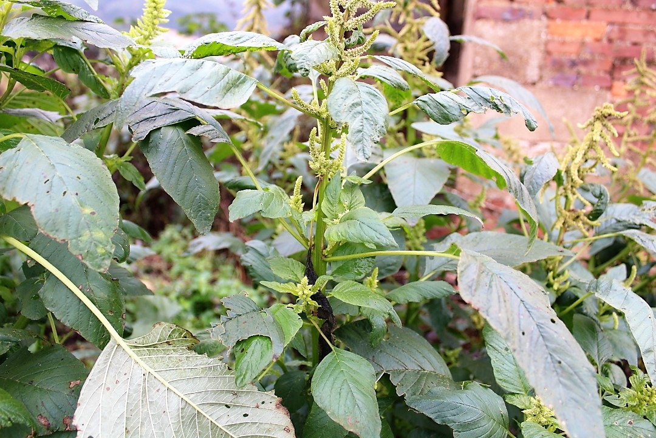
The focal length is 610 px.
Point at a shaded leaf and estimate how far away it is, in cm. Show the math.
Pixel: (87, 287)
Opposite edges: (34, 238), (117, 331)
Span in the image = √((117 − 34)² + (331 − 238)²) = 125 px
Real span ≈ 12.0 cm
Distance = focal length × real span ÷ span in the image = 610 × 12.0 ÷ 125 = 58.6 cm
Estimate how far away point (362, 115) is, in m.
0.534
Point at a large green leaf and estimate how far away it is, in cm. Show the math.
Pixel: (187, 83)
Opposite edges: (125, 89), (256, 82)
Span in the image = √((256 − 125)² + (89 − 82)²) = 131 px
Real span ≈ 11.5 cm
Distance = focal length × real span ÷ span in the image = 610 × 11.5 ÷ 131 = 53.5 cm
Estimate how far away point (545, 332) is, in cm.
49.7
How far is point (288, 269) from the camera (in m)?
0.611
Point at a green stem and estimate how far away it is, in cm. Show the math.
Pixel: (393, 253)
Opposite edges: (324, 258), (459, 257)
Span in the image = √((459 − 324)² + (258 − 257)²) = 135 px
Real span ≈ 13.0 cm
Distance = focal length × real span ÷ span in the image = 610 × 13.0 ÷ 135 = 58.7 cm
